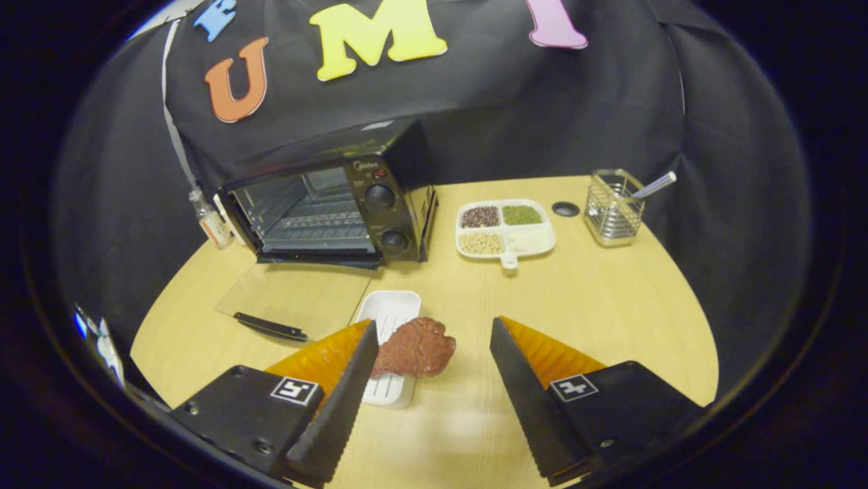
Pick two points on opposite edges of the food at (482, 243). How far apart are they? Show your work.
Actual size ~ 6.4 cm
Endpoints: (459, 243), (502, 243)
Size in pixels = 502 - 459 = 43 px
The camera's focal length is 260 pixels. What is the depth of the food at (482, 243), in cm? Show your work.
Depth = focal length * actual size / size in pixels = 260 * 6.4 / 43 = 38.7 cm
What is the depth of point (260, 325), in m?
0.270
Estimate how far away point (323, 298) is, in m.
0.349
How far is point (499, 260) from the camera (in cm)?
36.7
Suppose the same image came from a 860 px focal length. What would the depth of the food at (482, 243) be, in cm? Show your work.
Depth = focal length * actual size / size in pixels = 860 * 6.4 / 43 = 128.0 cm
